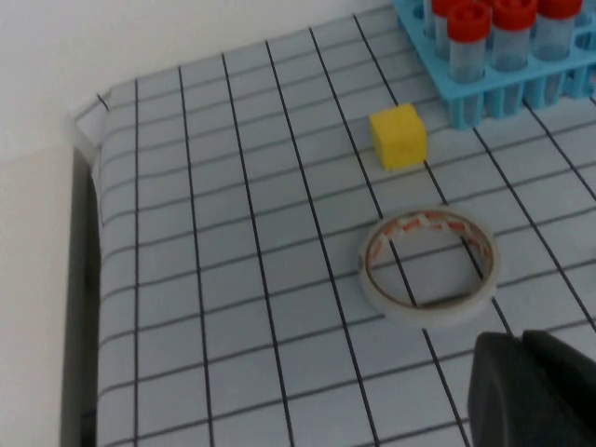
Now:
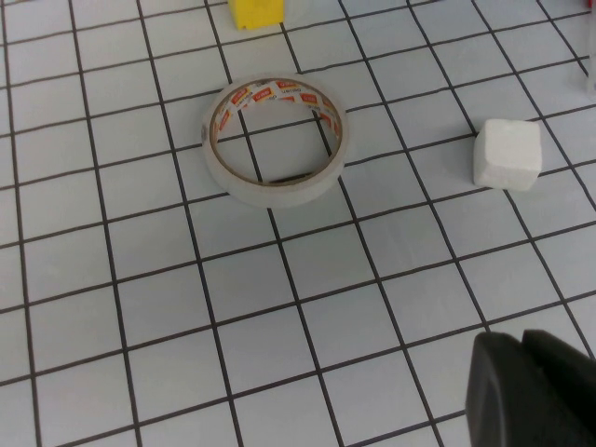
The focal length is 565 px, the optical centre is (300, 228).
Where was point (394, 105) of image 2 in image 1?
[543, 227]
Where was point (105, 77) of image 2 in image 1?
[273, 218]
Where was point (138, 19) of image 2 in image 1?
[298, 168]
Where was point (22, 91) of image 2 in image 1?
[206, 235]
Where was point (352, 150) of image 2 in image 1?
[504, 272]
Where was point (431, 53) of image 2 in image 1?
[576, 176]
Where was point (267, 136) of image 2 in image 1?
[418, 261]
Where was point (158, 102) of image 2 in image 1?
[318, 238]
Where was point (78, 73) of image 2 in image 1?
[250, 216]
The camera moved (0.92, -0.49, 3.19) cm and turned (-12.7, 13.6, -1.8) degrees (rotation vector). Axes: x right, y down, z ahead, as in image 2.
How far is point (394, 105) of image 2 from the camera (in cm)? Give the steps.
Match in image 1: (543, 227)
Lens distortion: small
Corrected for the turn = (543, 227) rotated by (12.7, -13.6, 1.8) degrees = (401, 109)
Shift in x = 401 - 394 = 7 px, too small to triangulate
Depth by eye ~ 40.1 cm
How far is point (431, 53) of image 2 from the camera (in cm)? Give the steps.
Match in image 1: (576, 176)
Lens distortion: small
Corrected for the turn = (576, 176) rotated by (12.7, -13.6, 1.8) degrees = (435, 61)
Shift in y = 61 - 53 = 8 px, too small to triangulate
Depth by eye ~ 42.6 cm
